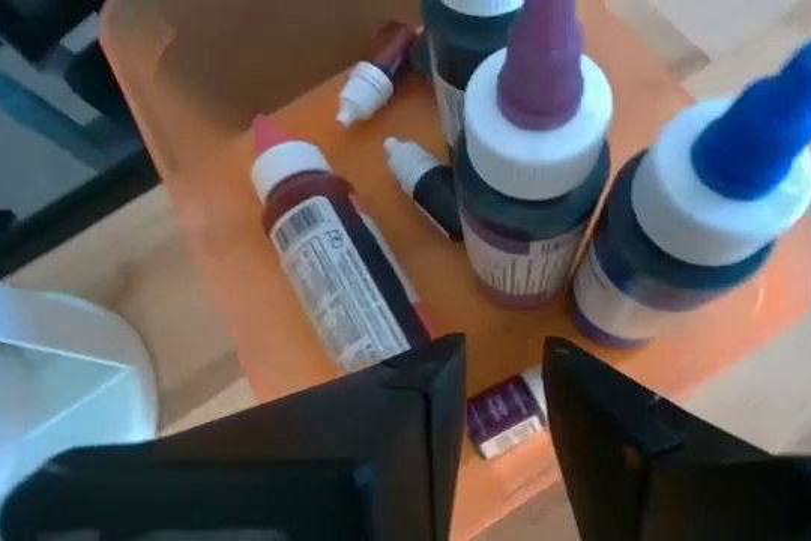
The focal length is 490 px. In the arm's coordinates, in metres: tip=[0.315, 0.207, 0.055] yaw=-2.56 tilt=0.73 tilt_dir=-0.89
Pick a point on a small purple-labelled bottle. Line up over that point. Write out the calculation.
Small purple-labelled bottle: pixel (503, 409)
Going straight down, the gripper lands at: (511, 382)
Error right in the image ~ -0.003 m
Error up in the image ~ -0.008 m
Image right, in the arm's axes = (cos(yaw), sin(yaw)) = (cos(-2.56), sin(-2.56)) = (-0.836, -0.549)
Image up, in the arm's axes = (-sin(yaw), cos(yaw)) = (0.549, -0.836)
Move = error right * image right + error up * image up = -0.003 * (-0.836, -0.549) + (-0.008) * (0.549, -0.836) = (-0.002, 0.008) m
Target = tip + move = (0.315, 0.207) + (-0.002, 0.008) = (0.313, 0.215) m
Distance to move = sqrt((-0.002)**2 + 0.008**2) = 0.008 m
Already lined up (within 0.02 m)? 0.008 < 0.02, so yes
